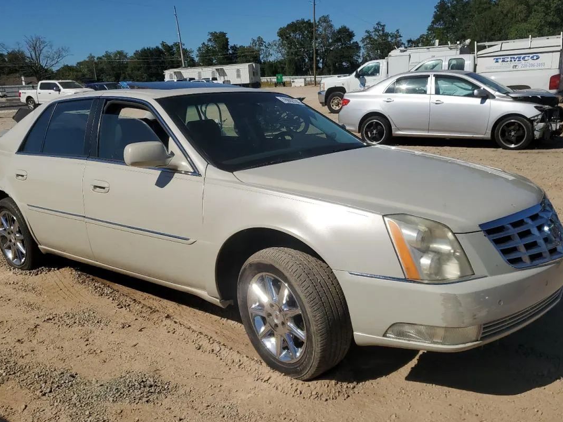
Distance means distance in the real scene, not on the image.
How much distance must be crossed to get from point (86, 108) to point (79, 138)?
268mm

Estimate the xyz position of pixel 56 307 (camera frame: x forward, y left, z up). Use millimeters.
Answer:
(4182, 1764, -763)

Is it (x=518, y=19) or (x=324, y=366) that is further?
(x=518, y=19)

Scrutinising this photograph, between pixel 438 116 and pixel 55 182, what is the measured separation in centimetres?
878

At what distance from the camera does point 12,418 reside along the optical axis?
2.79 m

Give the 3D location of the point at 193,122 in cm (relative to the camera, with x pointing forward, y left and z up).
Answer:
(363, 60, 60)

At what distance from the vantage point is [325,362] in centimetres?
278

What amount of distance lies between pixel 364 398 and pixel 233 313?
1.45 m

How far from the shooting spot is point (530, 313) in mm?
2698

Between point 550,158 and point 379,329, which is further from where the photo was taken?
point 550,158

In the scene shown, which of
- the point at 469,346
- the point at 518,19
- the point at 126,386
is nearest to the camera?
the point at 469,346

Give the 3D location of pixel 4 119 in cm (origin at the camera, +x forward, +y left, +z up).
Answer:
(2547, 1307, 433)

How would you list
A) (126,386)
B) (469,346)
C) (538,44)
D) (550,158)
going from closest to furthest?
(469,346)
(126,386)
(550,158)
(538,44)

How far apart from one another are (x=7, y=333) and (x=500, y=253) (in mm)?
3337

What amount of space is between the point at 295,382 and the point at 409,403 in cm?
64

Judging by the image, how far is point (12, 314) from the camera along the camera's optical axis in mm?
4109

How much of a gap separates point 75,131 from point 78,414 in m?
2.33

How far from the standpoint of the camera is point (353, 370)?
3074 mm

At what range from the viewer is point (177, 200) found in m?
3.35

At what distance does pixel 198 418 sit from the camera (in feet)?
8.89

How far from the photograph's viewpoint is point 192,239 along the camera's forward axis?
10.8 feet

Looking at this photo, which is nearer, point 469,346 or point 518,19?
point 469,346

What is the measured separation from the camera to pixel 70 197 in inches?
160
